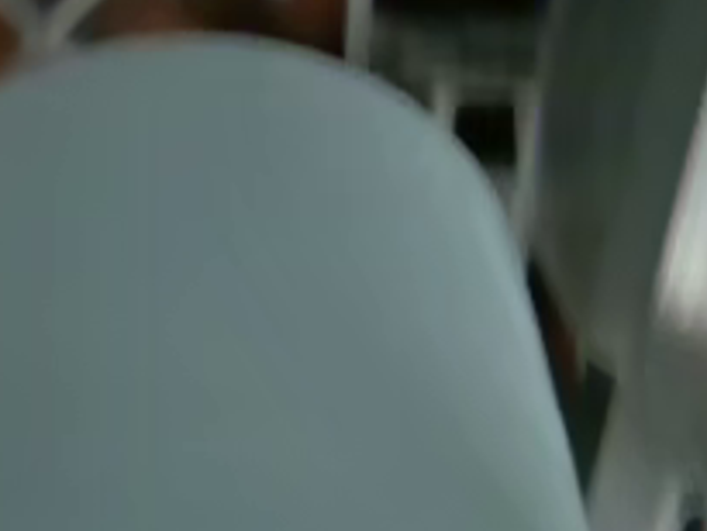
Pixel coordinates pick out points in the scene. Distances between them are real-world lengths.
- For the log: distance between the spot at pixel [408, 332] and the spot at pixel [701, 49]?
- 6.0 cm or so.
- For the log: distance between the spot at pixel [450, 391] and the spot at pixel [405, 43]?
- 9.7 cm or so.
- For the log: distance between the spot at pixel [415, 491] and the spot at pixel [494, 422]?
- 1.1 cm or so.
